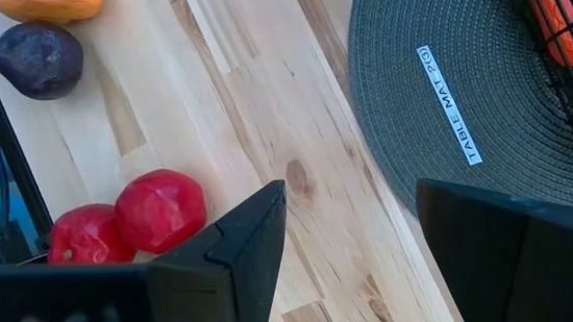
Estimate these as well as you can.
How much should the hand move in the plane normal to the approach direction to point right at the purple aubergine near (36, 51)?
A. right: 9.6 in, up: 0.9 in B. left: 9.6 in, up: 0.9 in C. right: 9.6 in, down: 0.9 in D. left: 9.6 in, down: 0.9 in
B
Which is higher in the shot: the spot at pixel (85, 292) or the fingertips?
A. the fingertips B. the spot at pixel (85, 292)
A
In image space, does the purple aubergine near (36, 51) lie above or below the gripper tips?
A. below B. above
B
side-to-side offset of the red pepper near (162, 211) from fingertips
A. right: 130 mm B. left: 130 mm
B
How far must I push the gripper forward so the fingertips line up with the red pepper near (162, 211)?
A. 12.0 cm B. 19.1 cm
A
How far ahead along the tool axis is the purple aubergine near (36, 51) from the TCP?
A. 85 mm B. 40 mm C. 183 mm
C
